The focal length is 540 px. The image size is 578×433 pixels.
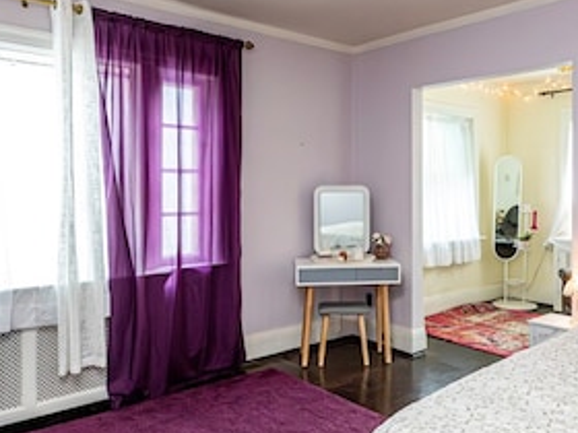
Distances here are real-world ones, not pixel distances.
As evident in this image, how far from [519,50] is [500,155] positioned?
111 inches

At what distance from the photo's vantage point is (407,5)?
3.55 meters

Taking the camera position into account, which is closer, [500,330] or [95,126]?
[95,126]

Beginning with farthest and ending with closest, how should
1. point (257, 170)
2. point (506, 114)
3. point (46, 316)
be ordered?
point (506, 114) → point (257, 170) → point (46, 316)

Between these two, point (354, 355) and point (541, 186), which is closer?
point (354, 355)

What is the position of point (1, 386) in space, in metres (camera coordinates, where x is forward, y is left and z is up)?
(3.16, 1.57, -0.93)

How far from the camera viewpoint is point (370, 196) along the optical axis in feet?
15.1

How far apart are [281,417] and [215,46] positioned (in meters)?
2.45

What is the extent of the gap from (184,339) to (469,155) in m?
3.64

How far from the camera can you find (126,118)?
3.38 m

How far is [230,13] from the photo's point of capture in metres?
3.82

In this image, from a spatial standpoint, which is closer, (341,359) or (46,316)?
(46,316)

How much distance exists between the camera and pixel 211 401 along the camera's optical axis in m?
3.45

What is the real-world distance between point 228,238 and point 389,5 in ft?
6.41

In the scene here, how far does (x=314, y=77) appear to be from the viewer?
447 cm

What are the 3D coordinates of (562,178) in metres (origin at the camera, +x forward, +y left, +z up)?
(5.50, -2.93, 0.42)

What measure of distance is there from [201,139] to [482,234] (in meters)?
3.75

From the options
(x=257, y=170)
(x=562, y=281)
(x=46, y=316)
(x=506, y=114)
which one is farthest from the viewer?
(x=506, y=114)

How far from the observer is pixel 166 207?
3.60m

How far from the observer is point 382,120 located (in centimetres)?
448

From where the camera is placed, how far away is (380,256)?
14.3ft

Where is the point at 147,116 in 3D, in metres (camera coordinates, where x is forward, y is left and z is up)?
(3.46, 0.87, 0.64)

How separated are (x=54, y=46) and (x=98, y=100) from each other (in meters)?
0.37
